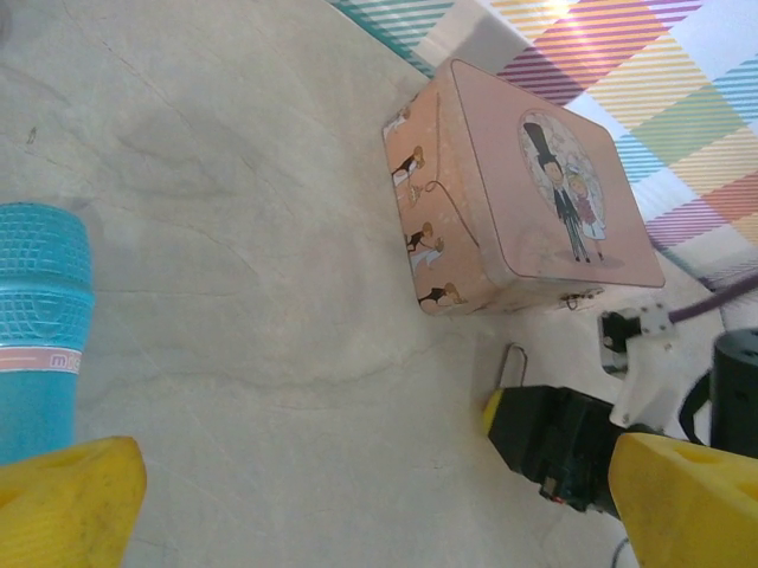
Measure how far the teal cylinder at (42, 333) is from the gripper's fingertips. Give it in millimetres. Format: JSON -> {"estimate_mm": 153}
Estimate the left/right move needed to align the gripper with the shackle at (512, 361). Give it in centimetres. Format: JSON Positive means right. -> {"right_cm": 12}
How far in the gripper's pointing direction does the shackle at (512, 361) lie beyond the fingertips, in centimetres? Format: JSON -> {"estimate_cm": 26}
